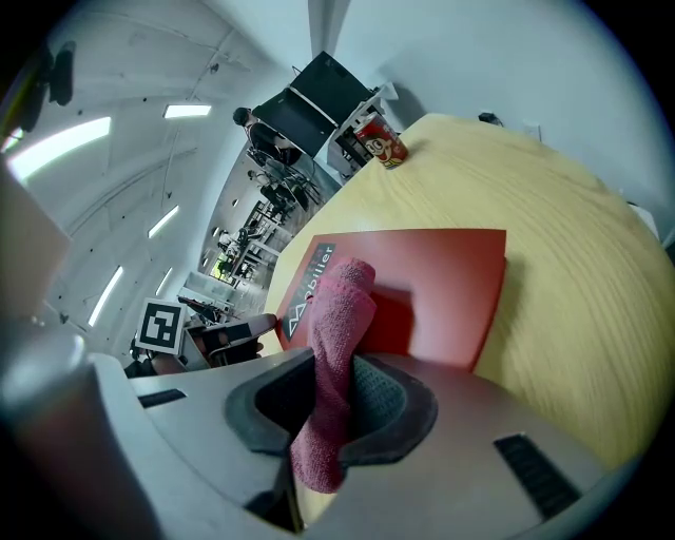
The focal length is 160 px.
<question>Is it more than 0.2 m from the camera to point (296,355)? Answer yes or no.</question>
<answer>No</answer>
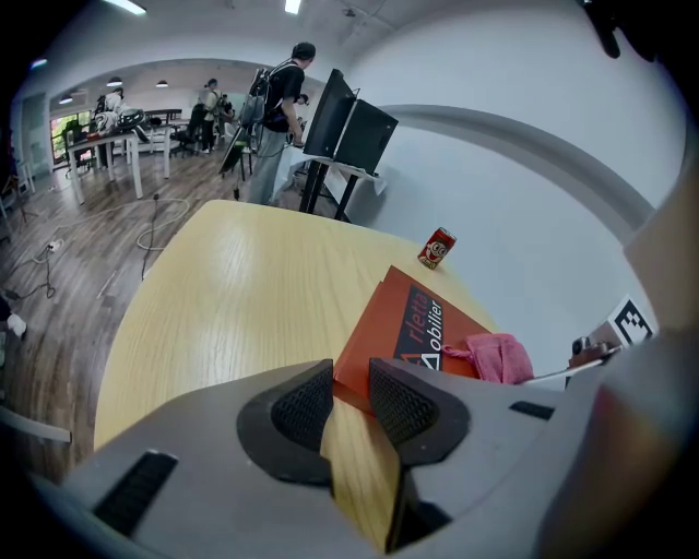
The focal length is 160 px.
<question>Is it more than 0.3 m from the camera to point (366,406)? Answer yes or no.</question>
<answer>No</answer>
